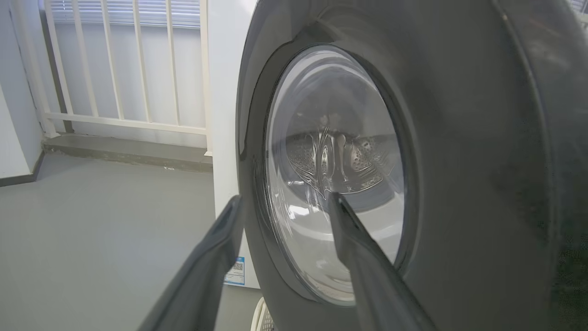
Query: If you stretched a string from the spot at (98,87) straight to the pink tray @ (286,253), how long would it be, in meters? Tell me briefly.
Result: I don't see any pink tray in this image.
Query: Give the pixel coordinates of the grey floor.
Result: (105,221)
Query: Depth of the spot at (216,180) from the viewer, in meters? Tell me briefly.
Result: Estimated at 0.500 m.
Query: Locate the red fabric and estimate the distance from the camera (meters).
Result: No red fabric in view, so I can't say.
Query: Find a white railing. Give the pixel, then the depth in meters.
Result: (141,69), 1.119 m
